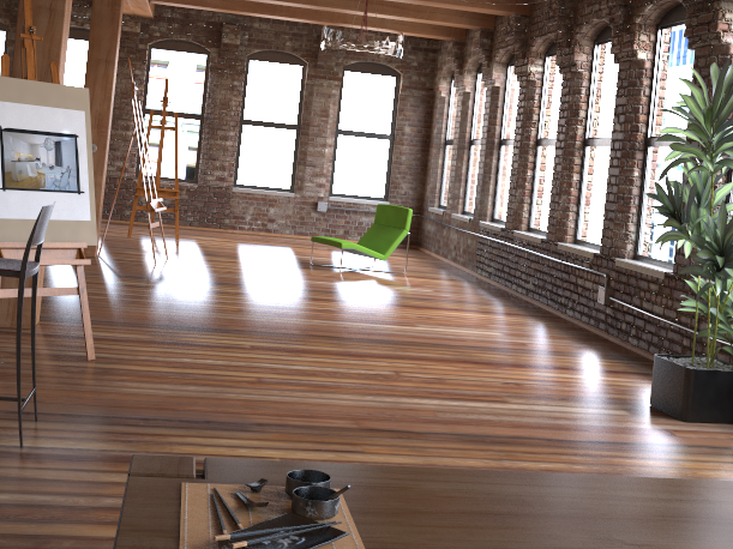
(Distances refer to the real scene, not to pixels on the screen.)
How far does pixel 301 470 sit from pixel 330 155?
14.2 metres

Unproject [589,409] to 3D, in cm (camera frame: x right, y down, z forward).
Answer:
(129, 77, 622)

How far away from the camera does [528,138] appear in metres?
11.8

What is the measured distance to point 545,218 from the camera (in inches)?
448

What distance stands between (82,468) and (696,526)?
2600 mm

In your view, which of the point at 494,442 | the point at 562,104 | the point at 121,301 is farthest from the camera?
the point at 562,104

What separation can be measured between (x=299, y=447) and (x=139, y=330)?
282cm

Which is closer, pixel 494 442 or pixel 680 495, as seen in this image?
pixel 680 495

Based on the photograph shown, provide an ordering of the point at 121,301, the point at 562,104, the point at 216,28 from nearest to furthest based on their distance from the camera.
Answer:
the point at 121,301 < the point at 562,104 < the point at 216,28

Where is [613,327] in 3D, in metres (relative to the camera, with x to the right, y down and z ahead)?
(2.08, 0.45, 8.99)

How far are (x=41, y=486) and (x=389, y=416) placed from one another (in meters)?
2.03

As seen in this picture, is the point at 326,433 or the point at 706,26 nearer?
the point at 326,433

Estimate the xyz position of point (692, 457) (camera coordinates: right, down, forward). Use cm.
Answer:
(162, 90, 534)

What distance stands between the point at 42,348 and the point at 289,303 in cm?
311

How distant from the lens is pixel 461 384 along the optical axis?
21.6 feet

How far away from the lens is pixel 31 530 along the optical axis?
3.59 meters

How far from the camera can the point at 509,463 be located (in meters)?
4.92

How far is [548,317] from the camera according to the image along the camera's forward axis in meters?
10.1

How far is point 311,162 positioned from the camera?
16.4 m

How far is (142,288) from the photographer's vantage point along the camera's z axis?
937 centimetres

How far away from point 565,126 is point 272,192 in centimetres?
681

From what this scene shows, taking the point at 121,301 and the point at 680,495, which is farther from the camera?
the point at 121,301

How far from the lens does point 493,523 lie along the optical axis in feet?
7.71
